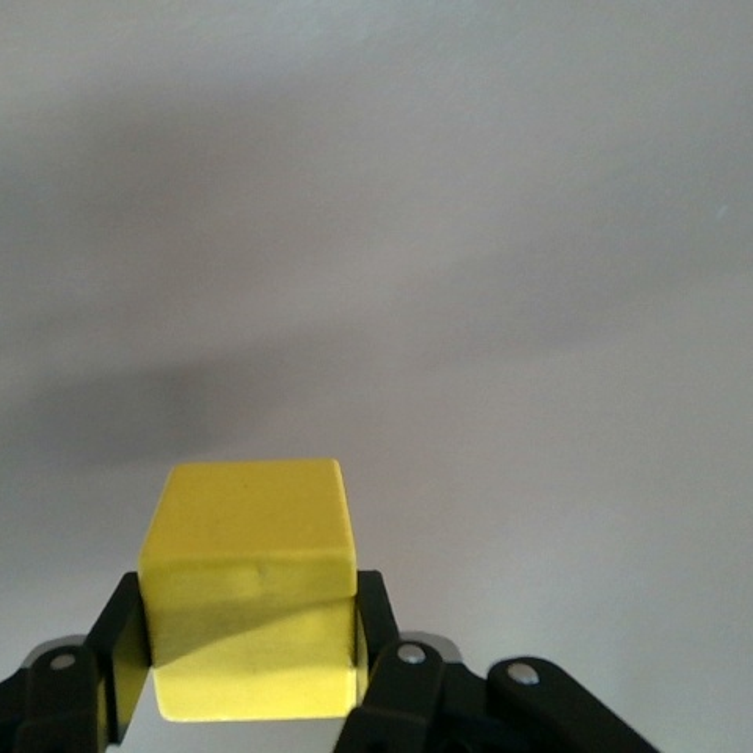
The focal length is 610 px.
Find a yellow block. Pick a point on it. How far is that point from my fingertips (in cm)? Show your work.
Where the fingertips would meet: at (252, 600), depth ≈ 16.4 cm
Yellow block: at (248, 576), depth ≈ 13.8 cm
Forward = object depth - fingertip depth = 13.8 - 16.4 = -2.6 cm
Right of the fingertips ≈ 0.1 cm
Down from the fingertips ≈ -1.5 cm
Distance = sqrt(forward^2 + right^2 + down^2) = sqrt((-2.6)^2 + 0.1^2 + (-1.5)^2) = 3.0 cm
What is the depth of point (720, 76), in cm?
25.0
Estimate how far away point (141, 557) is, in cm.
14.1
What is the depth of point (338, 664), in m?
0.15
